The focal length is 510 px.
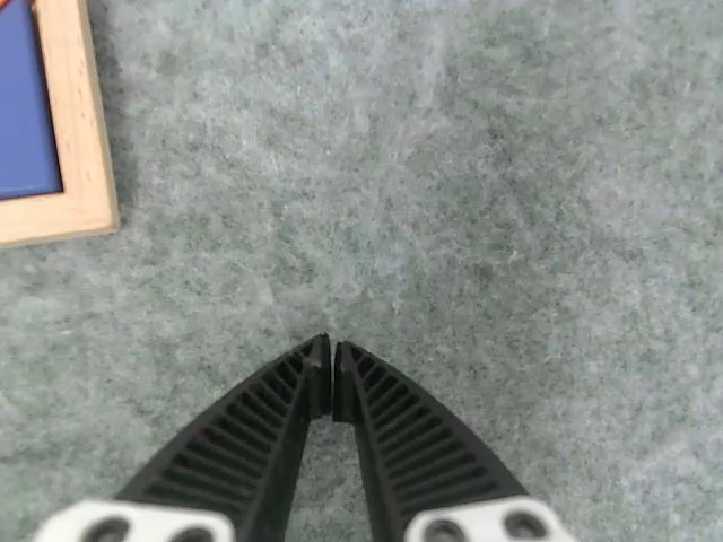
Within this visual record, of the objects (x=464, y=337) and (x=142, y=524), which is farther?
(x=464, y=337)

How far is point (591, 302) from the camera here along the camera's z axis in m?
0.16

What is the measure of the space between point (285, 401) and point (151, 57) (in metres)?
0.10

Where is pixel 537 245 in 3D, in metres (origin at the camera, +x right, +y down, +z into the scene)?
(0.056, -0.006, 0.158)

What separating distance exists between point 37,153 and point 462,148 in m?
0.12

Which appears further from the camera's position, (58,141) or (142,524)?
(58,141)

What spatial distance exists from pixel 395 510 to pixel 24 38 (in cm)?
13.5

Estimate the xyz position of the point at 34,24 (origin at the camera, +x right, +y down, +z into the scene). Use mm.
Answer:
(-80, -60, 127)

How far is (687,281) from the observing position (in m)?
0.17

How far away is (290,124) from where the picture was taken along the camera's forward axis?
0.492 ft

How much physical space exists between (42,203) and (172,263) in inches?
1.32

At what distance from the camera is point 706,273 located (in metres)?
0.17

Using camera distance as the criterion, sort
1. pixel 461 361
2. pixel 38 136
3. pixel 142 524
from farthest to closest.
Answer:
pixel 461 361 > pixel 38 136 > pixel 142 524

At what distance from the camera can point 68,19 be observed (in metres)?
0.13

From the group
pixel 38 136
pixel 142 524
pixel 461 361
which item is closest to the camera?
pixel 142 524

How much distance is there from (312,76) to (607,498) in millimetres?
153

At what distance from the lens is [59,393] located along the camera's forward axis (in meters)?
0.13

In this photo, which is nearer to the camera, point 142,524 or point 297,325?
point 142,524

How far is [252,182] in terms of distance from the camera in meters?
0.15

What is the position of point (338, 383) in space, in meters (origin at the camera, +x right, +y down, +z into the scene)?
(-0.004, 0.028, 0.121)

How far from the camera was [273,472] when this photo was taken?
88mm

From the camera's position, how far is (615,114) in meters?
0.17

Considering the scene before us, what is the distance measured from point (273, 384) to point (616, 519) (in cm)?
11.4
